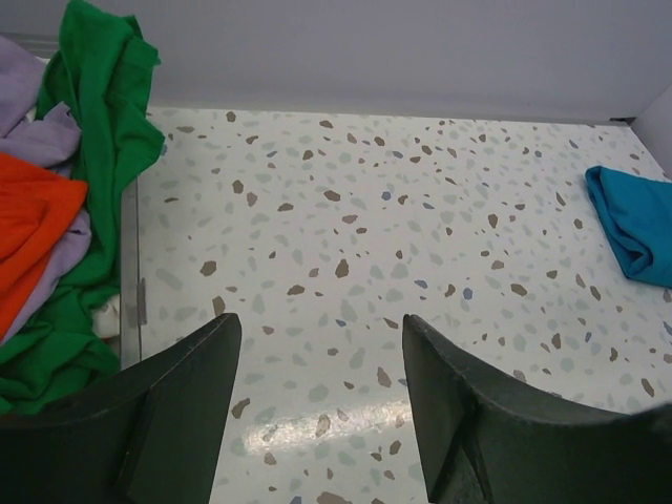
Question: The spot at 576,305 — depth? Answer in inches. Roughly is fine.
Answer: From the viewpoint of this photo, the spot at 576,305 is 20 in away.

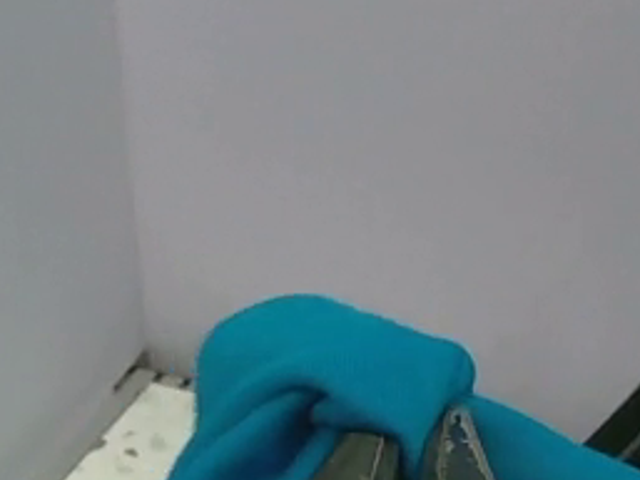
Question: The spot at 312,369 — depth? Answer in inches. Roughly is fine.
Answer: From the viewpoint of this photo, the spot at 312,369 is 5 in away.

